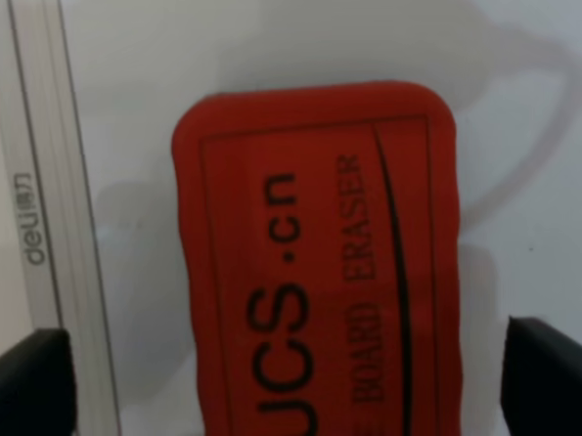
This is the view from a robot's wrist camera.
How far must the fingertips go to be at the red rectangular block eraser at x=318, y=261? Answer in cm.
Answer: roughly 2 cm
